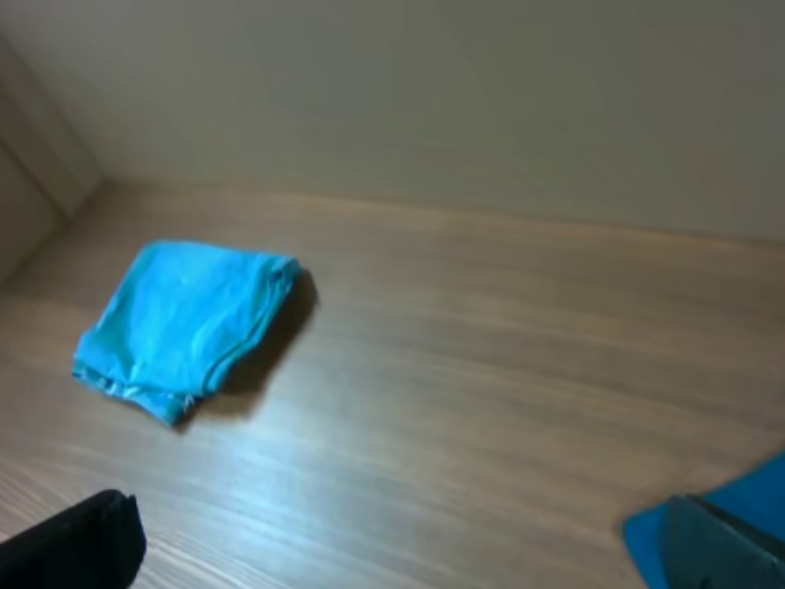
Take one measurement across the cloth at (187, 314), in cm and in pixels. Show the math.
Physical size ~ 23.6 cm
Endpoints: (129, 400), (232, 249)
Size in the image = sqrt((232 - 129)**2 + (400 - 249)**2) = 183 px
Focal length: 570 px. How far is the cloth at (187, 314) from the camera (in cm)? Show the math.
Distance from the camera = focal length * physical size / size in the image = 570 * 23.6 / 183 = 73.5 cm
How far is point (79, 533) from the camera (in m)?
0.08
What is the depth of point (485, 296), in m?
0.68
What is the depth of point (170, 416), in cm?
64.2
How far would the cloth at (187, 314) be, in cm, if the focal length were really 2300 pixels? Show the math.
Distance from the camera = focal length * physical size / size in the image = 2300 * 23.6 / 183 = 296.6 cm
